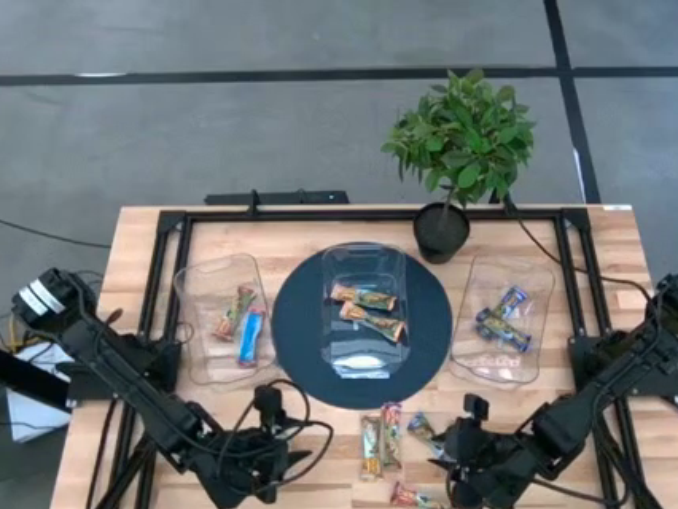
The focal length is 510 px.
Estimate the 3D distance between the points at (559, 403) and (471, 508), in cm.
22.3
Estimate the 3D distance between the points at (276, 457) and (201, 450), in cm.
10.8
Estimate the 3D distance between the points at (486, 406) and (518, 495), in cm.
19.9
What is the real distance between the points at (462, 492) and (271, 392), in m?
0.34
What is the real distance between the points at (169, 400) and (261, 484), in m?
0.21
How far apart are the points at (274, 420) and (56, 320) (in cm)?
35.3
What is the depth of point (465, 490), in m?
0.79
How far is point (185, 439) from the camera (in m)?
0.72
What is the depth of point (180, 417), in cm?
71.7
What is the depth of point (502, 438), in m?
0.79
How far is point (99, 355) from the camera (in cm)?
66.2
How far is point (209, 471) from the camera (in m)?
0.68
